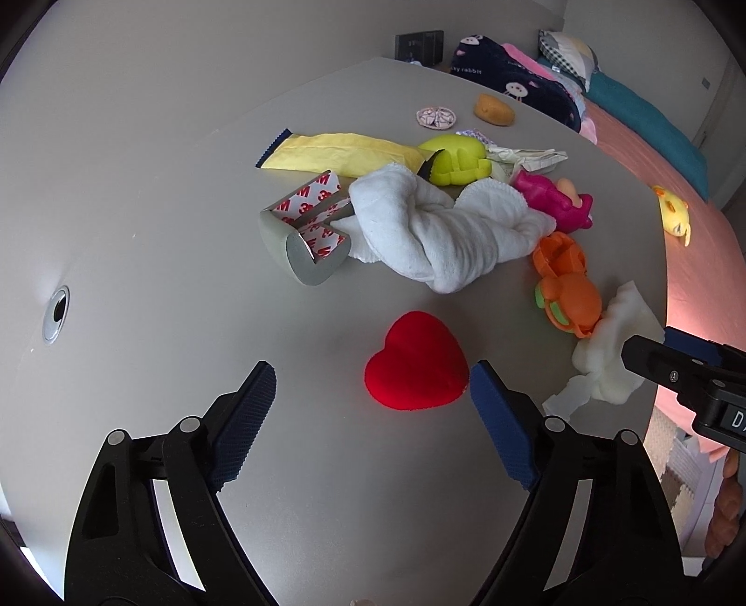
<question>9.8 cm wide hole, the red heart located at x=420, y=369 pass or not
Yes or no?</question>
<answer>yes</answer>
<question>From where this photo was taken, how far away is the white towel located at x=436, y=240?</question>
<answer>approximately 12 cm</answer>
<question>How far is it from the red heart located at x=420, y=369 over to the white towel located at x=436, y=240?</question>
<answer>approximately 6 cm</answer>
